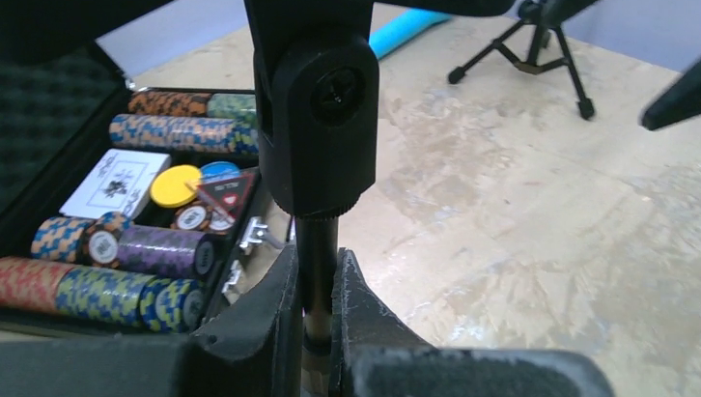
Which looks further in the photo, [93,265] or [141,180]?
[141,180]

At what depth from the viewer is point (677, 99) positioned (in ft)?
0.55

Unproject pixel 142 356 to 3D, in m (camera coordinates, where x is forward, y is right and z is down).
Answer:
(0.034, -0.017, 0.013)

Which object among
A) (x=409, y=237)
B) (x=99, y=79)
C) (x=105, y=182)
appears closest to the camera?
(x=409, y=237)

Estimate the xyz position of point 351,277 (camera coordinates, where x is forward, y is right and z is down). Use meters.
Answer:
(0.112, 0.000, 0.021)

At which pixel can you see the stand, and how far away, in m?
(318,128), 0.071 m

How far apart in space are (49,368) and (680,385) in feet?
1.18

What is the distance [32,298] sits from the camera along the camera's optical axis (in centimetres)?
30.3

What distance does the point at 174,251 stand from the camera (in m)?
0.32

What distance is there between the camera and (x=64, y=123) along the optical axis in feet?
1.39

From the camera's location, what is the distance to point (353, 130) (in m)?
0.07

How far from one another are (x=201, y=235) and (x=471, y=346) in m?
0.22

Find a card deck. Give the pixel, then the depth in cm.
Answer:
(116, 182), 39.8 cm

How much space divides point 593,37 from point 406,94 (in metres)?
0.29

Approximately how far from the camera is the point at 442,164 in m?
0.42

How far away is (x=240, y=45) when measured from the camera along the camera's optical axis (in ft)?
2.04

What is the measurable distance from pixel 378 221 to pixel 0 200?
0.34m

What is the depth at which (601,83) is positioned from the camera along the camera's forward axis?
498 millimetres

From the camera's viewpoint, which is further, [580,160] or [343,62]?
[580,160]
